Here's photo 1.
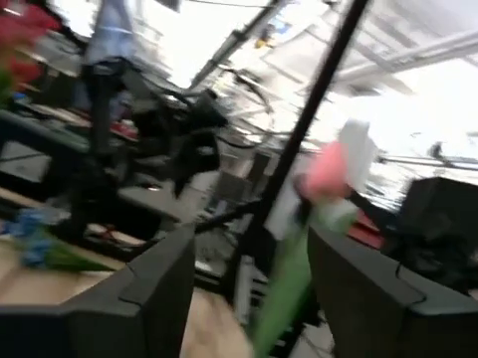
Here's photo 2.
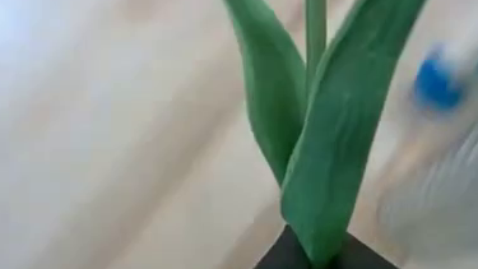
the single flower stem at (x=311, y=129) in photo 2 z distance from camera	0.09 m.
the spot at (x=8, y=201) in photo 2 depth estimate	0.25 m.
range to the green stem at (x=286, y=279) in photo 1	0.18 m.
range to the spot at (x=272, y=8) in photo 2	0.30 m.
